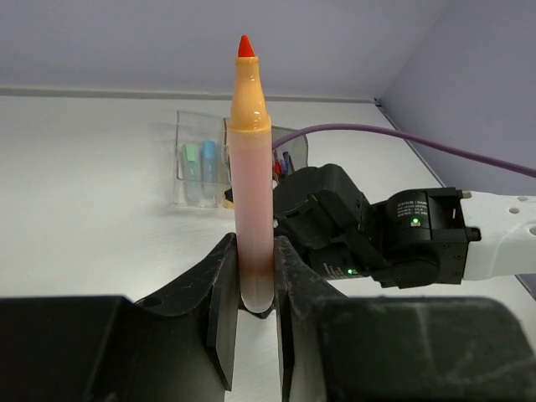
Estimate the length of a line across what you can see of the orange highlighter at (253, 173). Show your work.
Real size ≈ 1.3 cm
Edge pixels: (231, 174), (271, 173)
Size in the image = √((271 - 231)² + (174 - 173)²) = 40 px
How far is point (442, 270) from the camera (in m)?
0.267
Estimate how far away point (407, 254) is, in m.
0.264
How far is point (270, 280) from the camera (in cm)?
9.1
